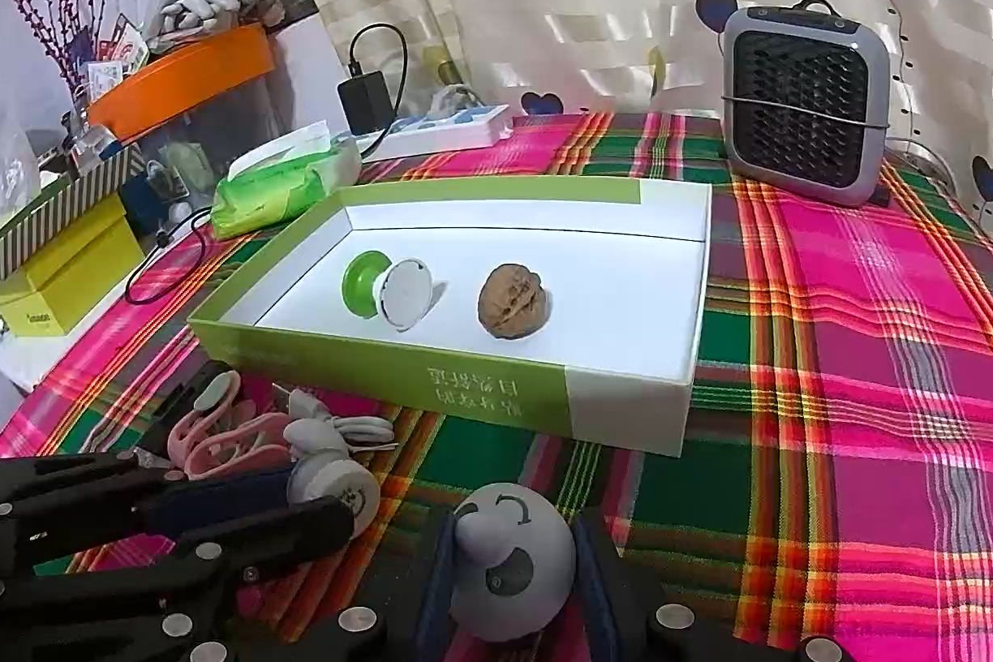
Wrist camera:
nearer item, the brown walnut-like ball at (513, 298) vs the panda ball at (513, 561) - the panda ball
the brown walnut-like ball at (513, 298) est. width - 2.9cm
